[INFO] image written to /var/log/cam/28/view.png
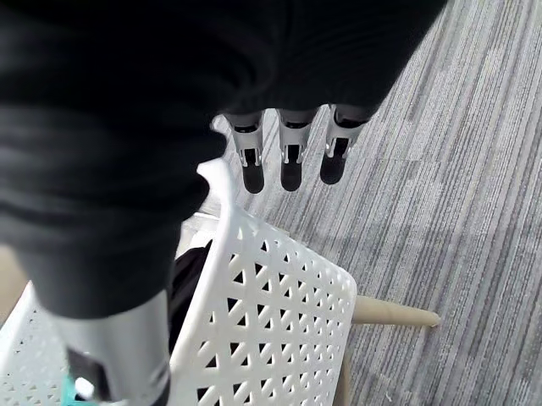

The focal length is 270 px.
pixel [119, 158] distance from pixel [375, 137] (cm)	66
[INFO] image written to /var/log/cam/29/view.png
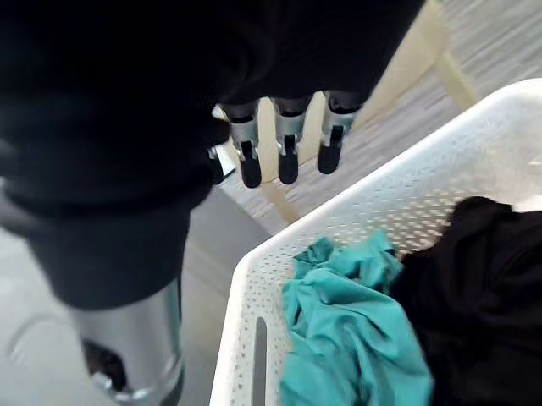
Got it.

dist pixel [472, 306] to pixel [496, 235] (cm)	6
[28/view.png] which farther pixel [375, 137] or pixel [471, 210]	pixel [375, 137]
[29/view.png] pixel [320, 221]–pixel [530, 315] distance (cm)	20
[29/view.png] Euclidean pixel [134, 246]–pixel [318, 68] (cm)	7
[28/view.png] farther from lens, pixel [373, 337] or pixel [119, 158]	pixel [373, 337]
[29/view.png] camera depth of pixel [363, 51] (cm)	7
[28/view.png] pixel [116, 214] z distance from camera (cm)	5
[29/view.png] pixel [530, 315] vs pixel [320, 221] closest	pixel [530, 315]
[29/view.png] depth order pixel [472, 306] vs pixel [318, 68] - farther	pixel [472, 306]
